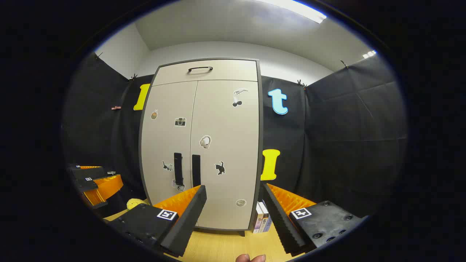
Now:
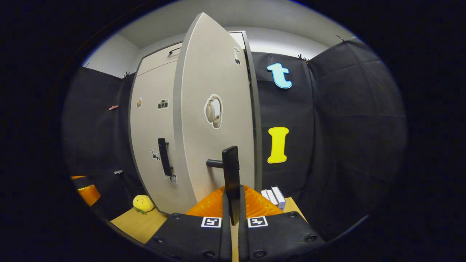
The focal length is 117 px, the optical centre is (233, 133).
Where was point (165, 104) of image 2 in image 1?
[182, 123]
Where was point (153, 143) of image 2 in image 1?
[168, 156]
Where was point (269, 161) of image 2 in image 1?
[261, 178]
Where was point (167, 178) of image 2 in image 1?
[175, 187]
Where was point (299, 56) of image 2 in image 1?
[298, 81]
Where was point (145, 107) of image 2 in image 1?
[160, 121]
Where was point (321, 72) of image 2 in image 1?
[316, 99]
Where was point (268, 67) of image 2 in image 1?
[268, 92]
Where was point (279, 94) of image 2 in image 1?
[275, 119]
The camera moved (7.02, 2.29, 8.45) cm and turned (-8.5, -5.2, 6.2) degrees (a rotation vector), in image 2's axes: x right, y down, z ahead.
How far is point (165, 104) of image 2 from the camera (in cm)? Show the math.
In image 1: (182, 123)
Lens distortion: too large to triangulate
Estimated depth ≈ 34.2 cm
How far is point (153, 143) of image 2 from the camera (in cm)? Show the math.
In image 1: (168, 156)
Lens distortion: too large to triangulate
Estimated depth ≈ 35.3 cm
